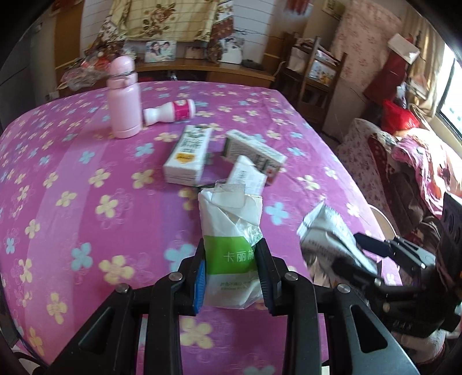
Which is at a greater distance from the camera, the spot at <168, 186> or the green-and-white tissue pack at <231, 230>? The spot at <168, 186> is deeper.
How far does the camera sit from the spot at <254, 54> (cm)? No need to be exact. 124cm.
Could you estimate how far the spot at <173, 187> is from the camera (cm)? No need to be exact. 25cm or so.
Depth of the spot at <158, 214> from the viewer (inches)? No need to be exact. The depth is 9in.
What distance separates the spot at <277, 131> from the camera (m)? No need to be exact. The camera is 0.42m from the spot at <277, 131>.
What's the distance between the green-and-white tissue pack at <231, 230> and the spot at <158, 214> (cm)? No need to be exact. Approximately 15cm.
